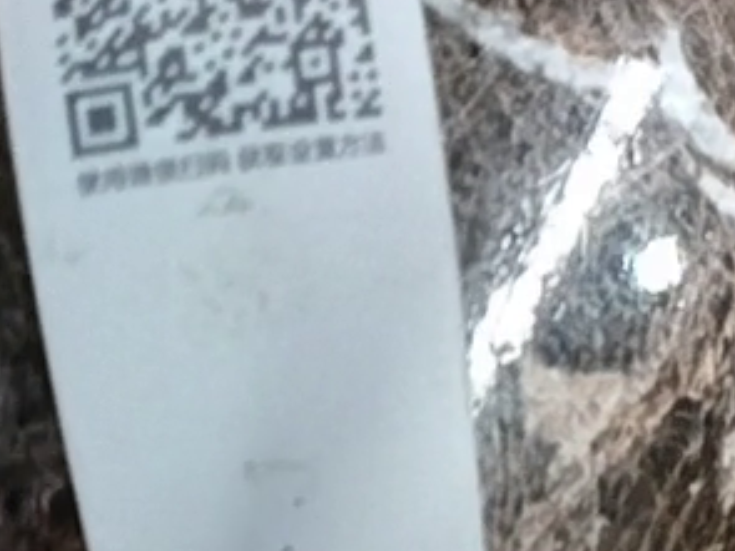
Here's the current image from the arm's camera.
[request] I'd like the distance from the camera to the point at (237, 350). Give it in cm. Digits only.
[reply] 6.8
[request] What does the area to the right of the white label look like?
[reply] It is a brown, fibrous-looking texture with shiny highlights and some whitish streaks.
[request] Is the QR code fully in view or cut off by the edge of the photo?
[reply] The QR code is cut off by the top edge of the photo.
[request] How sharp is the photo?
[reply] Rather blurry and low in detail
[request] How far are the spot at (666, 48) and the point at (237, 350) from each other? Give it in cm. Digits only.
[reply] 6.6
[request] Are the camera and the spot at (384, 145) more than 20 centimetres apart? Write 1 for yes and 0 for no.
[reply] 0
[request] Checking: how far is the spot at (384, 145) from the spot at (444, 51)? Give it in cm. Digits only.
[reply] 2.8
